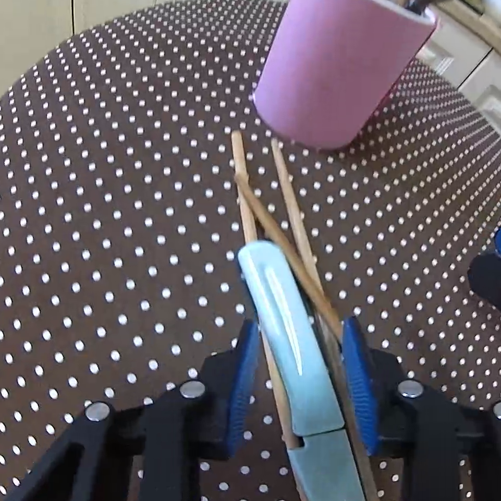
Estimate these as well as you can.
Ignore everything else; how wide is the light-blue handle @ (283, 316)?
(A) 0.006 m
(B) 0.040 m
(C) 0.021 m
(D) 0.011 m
(C) 0.021 m
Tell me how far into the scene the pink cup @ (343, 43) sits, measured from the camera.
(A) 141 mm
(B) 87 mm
(A) 141 mm
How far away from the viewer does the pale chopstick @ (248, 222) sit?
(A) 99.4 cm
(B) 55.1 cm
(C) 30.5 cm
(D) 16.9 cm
(D) 16.9 cm
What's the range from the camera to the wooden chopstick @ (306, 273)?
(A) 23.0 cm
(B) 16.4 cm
(B) 16.4 cm
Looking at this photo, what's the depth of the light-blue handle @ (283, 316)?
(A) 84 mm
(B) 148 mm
(B) 148 mm
